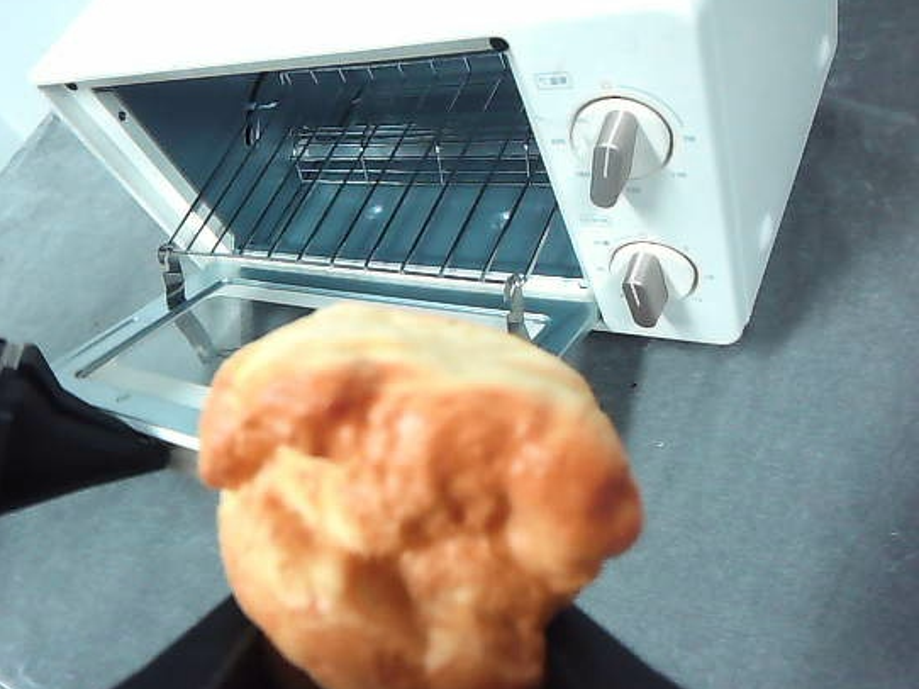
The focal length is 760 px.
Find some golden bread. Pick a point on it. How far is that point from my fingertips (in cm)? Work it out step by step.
Where the fingertips would meet: at (396, 578), depth ≈ 12.3 cm
Golden bread: at (411, 515), depth ≈ 7.7 cm
Ahead = object depth - fingertip depth = 7.7 - 12.3 = -4.6 cm
Right of the fingertips ≈ 0.1 cm
Down from the fingertips ≈ -1.7 cm
Straight-line distance = sqrt(ahead^2 + right^2 + down^2) = sqrt((-4.6)^2 + 0.1^2 + (-1.7)^2) = 4.9 cm
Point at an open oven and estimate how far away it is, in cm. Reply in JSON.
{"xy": [714, 92], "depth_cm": 25.1}
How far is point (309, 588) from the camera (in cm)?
7.7
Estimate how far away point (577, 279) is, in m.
0.37
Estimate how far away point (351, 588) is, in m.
0.08
